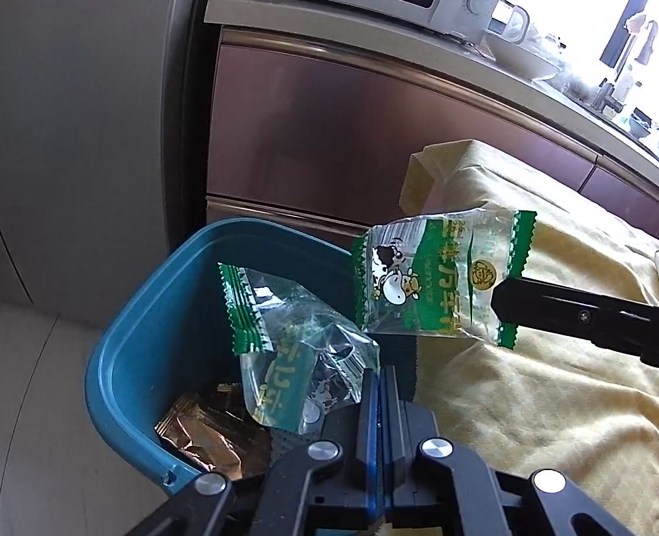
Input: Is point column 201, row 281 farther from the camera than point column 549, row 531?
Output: Yep.
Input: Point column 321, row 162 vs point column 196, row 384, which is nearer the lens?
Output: Point column 196, row 384.
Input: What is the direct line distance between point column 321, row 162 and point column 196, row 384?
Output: About 43 centimeters.
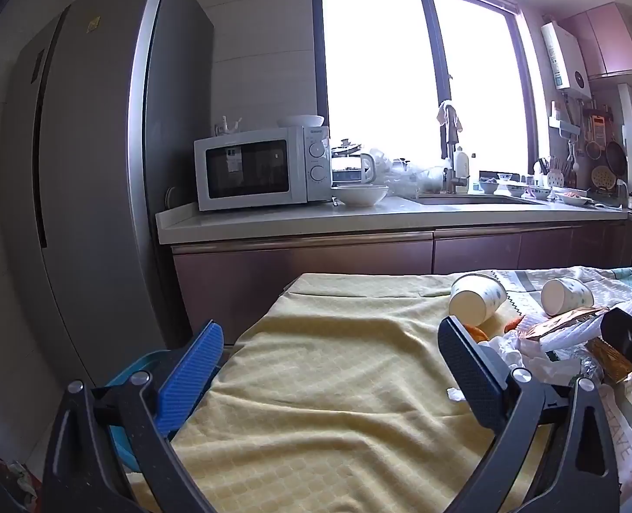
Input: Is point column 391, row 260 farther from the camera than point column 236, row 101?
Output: Nope.
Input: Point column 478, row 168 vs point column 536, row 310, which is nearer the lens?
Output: Point column 536, row 310.
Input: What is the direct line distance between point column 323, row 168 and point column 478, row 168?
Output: About 93 centimeters.
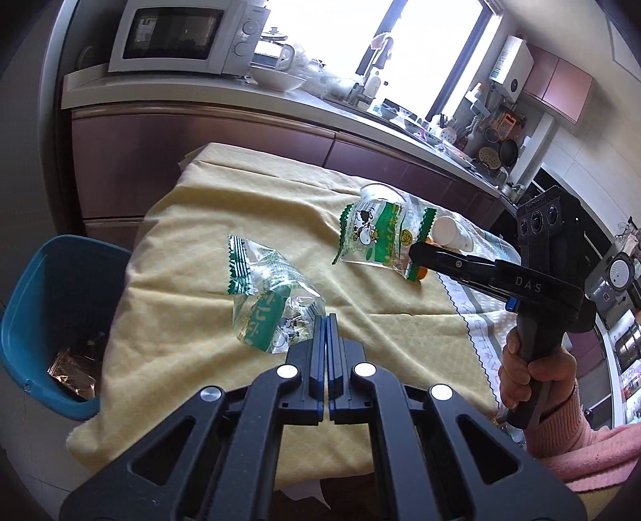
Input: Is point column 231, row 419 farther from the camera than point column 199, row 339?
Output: Nope.
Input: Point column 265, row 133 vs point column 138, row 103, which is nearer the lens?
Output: Point column 138, row 103.
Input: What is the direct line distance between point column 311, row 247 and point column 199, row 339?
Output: About 15 centimeters.
